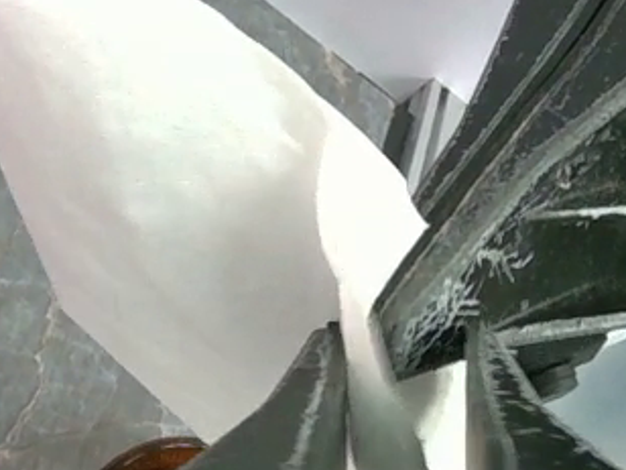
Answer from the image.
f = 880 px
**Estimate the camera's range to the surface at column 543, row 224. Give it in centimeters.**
14.9 cm

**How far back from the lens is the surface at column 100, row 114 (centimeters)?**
14.7 cm

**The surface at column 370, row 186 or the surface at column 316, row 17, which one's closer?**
the surface at column 370, row 186

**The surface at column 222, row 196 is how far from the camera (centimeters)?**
15.2 cm

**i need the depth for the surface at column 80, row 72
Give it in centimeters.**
14.5 cm

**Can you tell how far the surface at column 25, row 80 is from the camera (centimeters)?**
14.7 cm

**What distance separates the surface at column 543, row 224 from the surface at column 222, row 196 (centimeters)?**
5.5 cm

